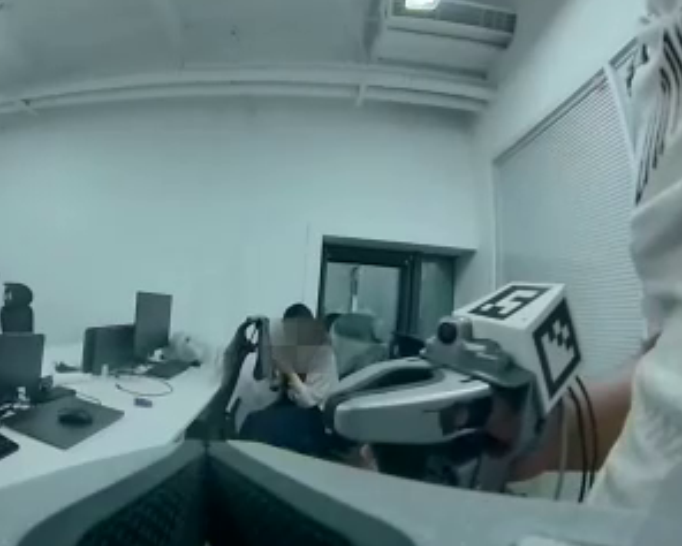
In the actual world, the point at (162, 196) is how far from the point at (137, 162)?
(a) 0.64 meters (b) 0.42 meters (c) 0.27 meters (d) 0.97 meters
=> b
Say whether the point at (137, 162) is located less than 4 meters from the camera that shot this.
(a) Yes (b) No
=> a
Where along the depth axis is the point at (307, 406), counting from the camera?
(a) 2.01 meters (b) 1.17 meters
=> a
